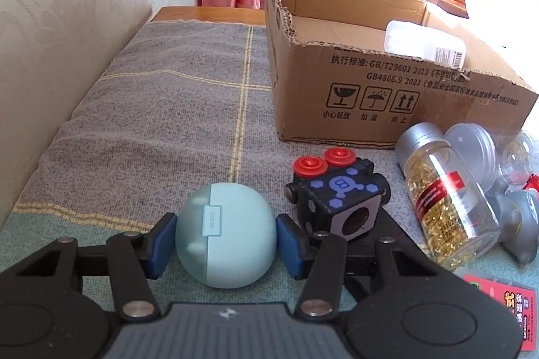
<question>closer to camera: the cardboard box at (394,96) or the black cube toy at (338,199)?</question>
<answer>The black cube toy.</answer>
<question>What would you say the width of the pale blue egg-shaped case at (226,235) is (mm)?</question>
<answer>Roughly 46 mm.</answer>
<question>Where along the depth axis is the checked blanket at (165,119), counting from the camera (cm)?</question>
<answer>Roughly 22.0 cm.</answer>
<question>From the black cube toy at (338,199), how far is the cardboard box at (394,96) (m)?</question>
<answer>Roughly 0.095 m.</answer>
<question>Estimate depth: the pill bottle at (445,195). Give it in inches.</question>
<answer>Roughly 5.4 in.</answer>
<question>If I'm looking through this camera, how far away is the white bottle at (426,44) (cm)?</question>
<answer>Roughly 24.7 cm.</answer>
